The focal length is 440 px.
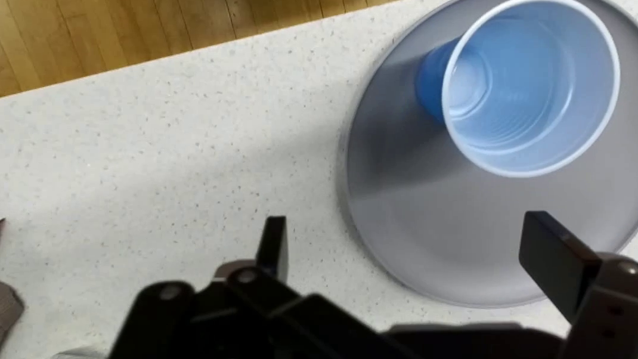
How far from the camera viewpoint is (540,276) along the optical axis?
0.485 ft

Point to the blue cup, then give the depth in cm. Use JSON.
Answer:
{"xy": [527, 91], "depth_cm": 28.9}

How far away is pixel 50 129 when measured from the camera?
336 millimetres

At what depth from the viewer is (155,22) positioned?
3.655ft

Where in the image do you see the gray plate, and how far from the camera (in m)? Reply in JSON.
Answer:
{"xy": [450, 245], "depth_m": 0.375}

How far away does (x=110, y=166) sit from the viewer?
1.135ft

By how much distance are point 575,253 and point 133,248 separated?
1.100 feet

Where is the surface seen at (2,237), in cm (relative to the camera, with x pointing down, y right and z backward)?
(4.7, -25.9, -35.9)

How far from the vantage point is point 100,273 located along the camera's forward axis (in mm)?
372

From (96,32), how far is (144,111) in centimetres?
94.9

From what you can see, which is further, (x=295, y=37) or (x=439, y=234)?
(x=439, y=234)

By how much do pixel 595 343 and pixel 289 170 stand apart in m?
0.29

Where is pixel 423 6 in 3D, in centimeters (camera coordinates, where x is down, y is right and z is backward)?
(-12.8, 7.7, -32.2)

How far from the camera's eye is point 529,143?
0.26 m

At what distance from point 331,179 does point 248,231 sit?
0.08 m

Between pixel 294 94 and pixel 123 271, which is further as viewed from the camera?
pixel 123 271

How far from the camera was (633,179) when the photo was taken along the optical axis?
0.36 metres

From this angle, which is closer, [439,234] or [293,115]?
[293,115]

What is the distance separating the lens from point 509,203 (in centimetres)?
36.7
